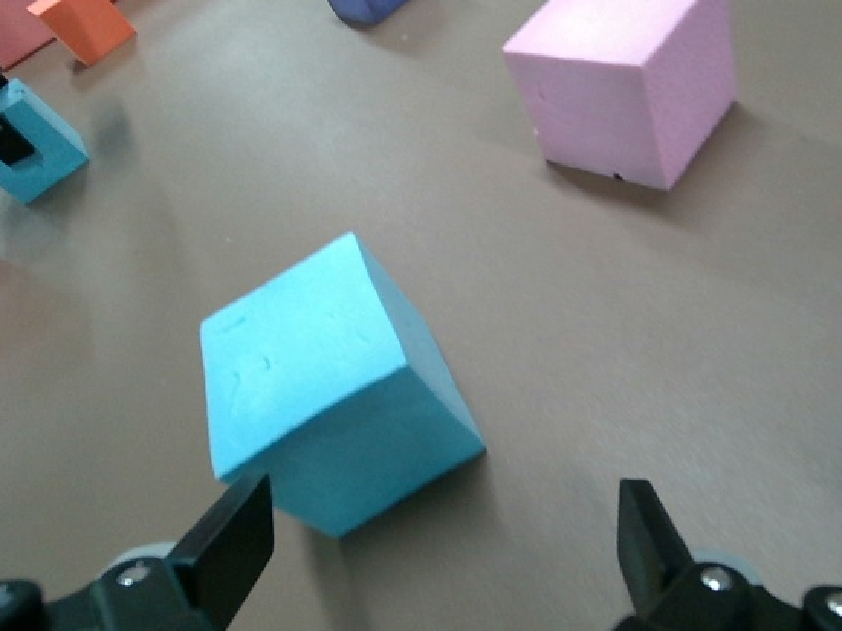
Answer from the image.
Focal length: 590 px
How much farther forward along the approach axis is the block seen at [619, 66] than the fingertips?
a. 17.9 centimeters b. 5.3 centimeters c. 9.8 centimeters
-> b.
Which way is the block seen at [619, 66], left or right of the gripper jaws?
a. left b. right
-> b.
